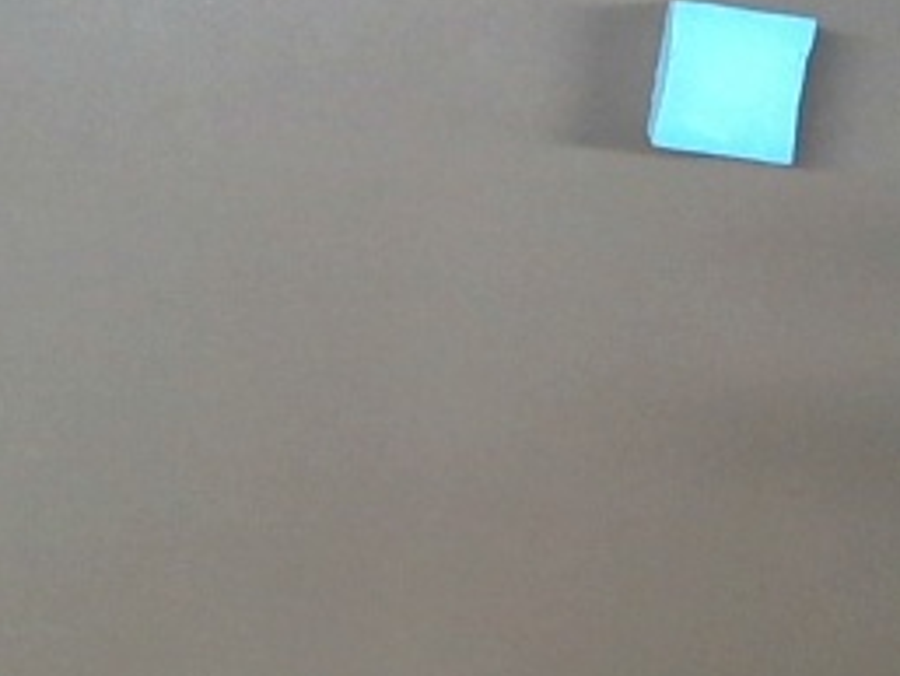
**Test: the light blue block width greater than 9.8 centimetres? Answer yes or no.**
No

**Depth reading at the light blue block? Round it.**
57 centimetres

